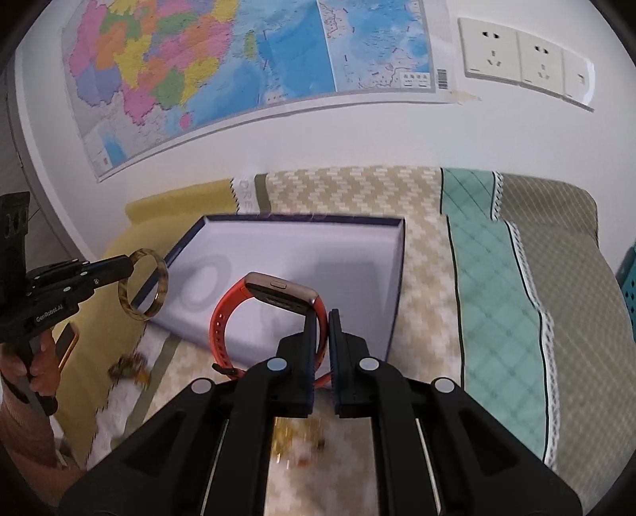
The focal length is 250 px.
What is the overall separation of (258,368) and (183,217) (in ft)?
1.545

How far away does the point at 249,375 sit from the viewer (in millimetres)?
72

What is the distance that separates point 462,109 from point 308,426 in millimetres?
390

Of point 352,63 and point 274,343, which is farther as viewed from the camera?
point 352,63

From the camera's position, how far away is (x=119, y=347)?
22.5 cm

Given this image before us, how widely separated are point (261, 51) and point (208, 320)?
0.361 meters

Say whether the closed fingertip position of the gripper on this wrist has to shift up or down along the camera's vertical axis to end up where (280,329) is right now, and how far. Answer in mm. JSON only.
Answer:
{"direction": "down", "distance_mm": 32}

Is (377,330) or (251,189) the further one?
(251,189)

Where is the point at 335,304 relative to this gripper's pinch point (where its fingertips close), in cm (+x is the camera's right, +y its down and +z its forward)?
(1.3, 1.0, 9.8)

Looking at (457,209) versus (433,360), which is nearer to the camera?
(433,360)

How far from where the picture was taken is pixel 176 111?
1.098 ft

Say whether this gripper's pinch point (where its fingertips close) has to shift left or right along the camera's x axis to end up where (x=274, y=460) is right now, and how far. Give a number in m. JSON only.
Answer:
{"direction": "left", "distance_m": 0.035}

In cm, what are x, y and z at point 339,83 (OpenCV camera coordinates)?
(2.5, -23.0, 26.7)

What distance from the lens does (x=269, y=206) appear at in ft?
1.325

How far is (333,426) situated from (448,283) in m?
0.166

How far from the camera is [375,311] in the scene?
21.2 cm

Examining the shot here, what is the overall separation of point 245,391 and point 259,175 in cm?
37.4

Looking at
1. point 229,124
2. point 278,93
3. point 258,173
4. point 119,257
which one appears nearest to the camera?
point 119,257

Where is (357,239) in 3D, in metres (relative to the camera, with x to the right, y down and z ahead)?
(0.043, -0.018, 0.280)

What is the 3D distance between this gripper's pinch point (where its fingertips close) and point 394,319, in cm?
6.9

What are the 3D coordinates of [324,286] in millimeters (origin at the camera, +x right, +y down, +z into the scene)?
(4, 32, 244)

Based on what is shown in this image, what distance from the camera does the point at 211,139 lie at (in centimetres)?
36.9

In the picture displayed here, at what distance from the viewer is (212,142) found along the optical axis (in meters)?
0.373

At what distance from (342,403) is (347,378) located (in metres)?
0.011

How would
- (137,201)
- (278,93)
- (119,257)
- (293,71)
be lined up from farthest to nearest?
(137,201)
(278,93)
(293,71)
(119,257)

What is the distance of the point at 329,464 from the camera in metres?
0.124

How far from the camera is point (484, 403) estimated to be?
127 mm
